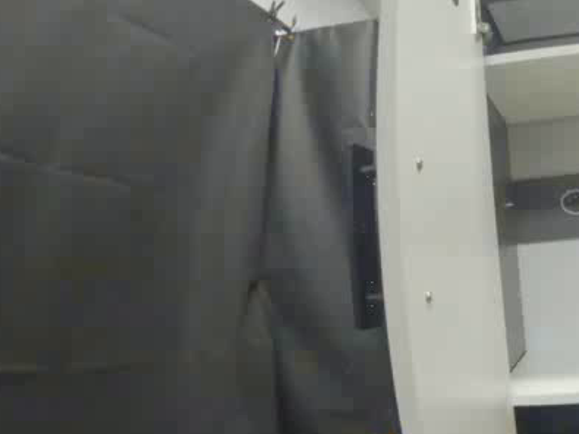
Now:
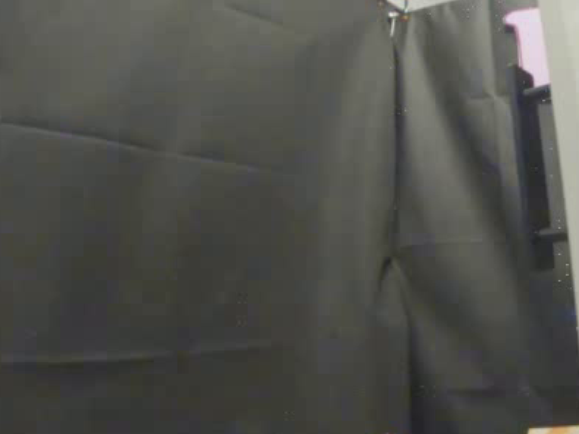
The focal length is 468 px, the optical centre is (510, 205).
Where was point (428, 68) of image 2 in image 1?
[306, 92]
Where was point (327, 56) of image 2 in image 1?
[210, 73]
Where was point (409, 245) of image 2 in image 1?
[275, 269]
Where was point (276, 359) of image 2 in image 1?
[148, 379]
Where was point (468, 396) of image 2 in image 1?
[335, 417]
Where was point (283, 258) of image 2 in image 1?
[153, 279]
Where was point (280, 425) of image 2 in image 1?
out of view
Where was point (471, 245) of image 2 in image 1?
[333, 272]
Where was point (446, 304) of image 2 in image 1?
[308, 328]
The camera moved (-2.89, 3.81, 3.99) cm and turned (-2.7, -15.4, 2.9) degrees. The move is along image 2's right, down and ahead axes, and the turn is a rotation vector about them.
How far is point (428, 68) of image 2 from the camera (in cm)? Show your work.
In image 1: (306, 92)
Lens distortion: too large to triangulate
Depth ≈ 127.5 cm
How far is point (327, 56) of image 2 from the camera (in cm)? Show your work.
In image 1: (210, 73)
Lens distortion: too large to triangulate
Depth ≈ 111.2 cm
